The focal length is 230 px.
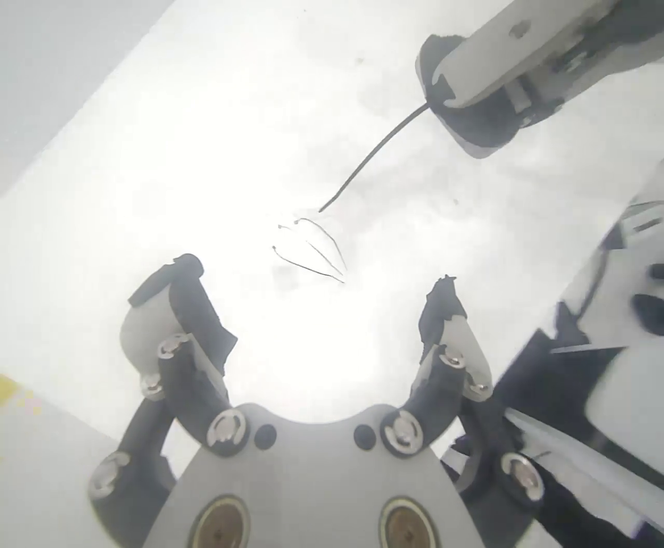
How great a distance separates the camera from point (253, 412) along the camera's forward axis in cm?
6.2

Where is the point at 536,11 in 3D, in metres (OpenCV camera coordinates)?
(0.076, -0.091, 0.081)

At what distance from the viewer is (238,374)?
281 millimetres

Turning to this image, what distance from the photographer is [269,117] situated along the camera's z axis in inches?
10.70

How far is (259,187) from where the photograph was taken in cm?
27.4

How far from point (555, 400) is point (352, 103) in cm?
64.2

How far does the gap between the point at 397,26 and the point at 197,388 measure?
41.9 centimetres

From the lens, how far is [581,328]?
0.67m

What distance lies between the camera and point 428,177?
0.30 meters

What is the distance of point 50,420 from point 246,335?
23.5 centimetres

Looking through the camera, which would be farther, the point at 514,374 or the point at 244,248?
the point at 514,374

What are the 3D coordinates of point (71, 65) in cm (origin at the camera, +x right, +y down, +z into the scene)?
(-26.5, -22.1, 24.7)

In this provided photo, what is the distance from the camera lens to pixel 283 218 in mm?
279

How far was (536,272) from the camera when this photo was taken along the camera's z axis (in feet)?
1.06

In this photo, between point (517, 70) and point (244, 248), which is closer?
point (517, 70)

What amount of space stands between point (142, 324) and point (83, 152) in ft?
1.00

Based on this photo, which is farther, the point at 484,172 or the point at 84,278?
the point at 484,172

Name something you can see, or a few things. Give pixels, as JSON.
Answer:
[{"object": "dark zip tie", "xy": [356, 172]}]
